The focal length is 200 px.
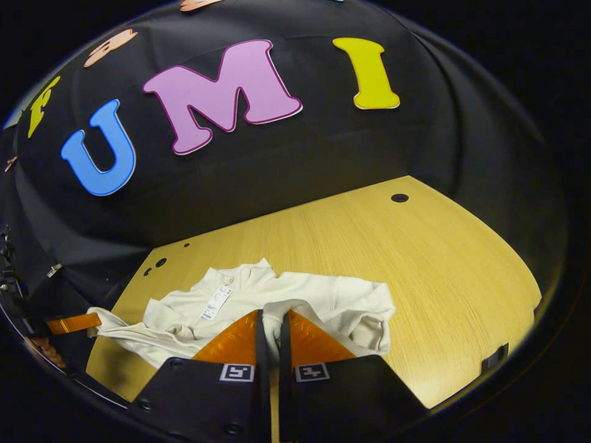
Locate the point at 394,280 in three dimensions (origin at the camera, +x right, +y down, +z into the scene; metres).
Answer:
(0.190, 0.122, 0.325)

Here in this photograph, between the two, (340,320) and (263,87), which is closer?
(340,320)

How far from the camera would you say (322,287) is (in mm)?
347

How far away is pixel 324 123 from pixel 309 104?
70 millimetres

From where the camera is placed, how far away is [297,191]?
599 millimetres

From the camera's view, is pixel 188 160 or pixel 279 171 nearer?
pixel 188 160

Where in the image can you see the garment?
(306, 295)

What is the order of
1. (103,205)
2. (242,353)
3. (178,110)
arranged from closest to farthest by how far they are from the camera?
(242,353) < (178,110) < (103,205)

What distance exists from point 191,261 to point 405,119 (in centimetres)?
84.5

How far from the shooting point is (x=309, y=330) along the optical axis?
0.105 meters

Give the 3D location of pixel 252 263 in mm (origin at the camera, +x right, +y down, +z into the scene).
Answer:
(-110, 121, 487)

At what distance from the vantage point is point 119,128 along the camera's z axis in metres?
0.277

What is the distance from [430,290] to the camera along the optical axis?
0.271 meters

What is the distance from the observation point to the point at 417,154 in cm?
56.0

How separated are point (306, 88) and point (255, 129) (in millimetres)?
165

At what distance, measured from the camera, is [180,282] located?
47.3 cm

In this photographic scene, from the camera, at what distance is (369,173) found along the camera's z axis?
0.597 meters

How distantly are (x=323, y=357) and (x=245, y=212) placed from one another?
0.555 metres
